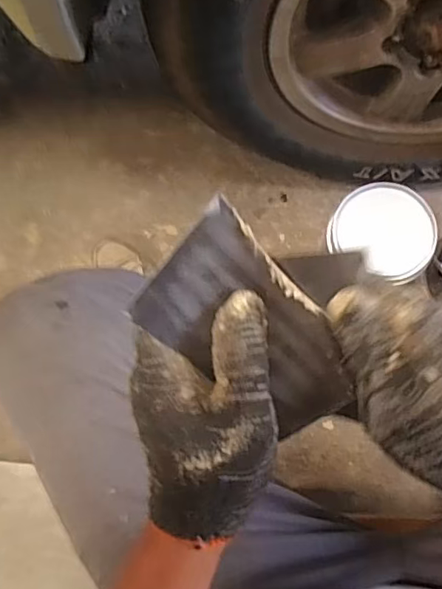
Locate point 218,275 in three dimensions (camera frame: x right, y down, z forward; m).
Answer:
(-0.001, -0.009, 0.268)

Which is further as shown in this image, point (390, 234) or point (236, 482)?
point (390, 234)

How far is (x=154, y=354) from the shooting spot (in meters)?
0.26

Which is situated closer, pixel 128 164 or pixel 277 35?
pixel 277 35

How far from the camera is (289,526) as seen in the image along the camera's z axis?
445mm

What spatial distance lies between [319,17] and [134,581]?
2.021ft

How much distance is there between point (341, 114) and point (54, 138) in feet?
1.68

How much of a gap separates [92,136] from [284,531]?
2.549ft

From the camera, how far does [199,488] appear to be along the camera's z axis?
0.26m

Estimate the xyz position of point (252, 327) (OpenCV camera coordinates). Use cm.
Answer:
(1.6, 1.6, 26.5)

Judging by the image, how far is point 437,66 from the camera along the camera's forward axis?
0.67 meters

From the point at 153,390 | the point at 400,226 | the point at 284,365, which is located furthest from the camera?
the point at 400,226

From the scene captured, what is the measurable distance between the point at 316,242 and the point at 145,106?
1.257 ft

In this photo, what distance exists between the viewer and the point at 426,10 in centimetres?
59.9

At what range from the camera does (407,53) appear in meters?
0.66

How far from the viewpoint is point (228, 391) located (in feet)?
0.85

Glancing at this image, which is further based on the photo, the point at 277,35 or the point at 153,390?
the point at 277,35

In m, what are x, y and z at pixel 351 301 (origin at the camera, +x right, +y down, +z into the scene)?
(0.061, 0.004, 0.252)

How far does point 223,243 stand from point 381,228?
1.779ft

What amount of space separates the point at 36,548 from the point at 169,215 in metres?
0.56

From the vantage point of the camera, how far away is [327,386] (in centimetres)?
29.0

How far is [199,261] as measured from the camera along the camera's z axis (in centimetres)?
26.3

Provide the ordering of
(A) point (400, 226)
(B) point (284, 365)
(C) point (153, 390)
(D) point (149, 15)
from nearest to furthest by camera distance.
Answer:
(C) point (153, 390)
(B) point (284, 365)
(D) point (149, 15)
(A) point (400, 226)
